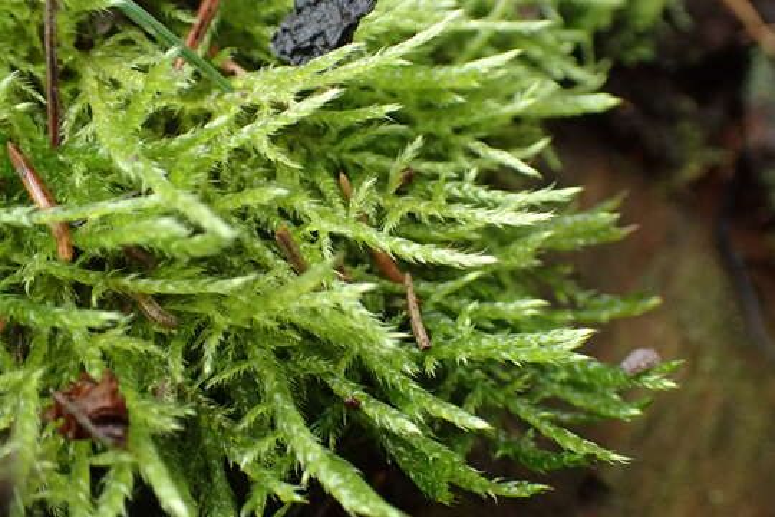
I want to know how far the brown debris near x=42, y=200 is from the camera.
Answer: 8.4cm.
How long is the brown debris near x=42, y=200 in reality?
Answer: 1.1cm.
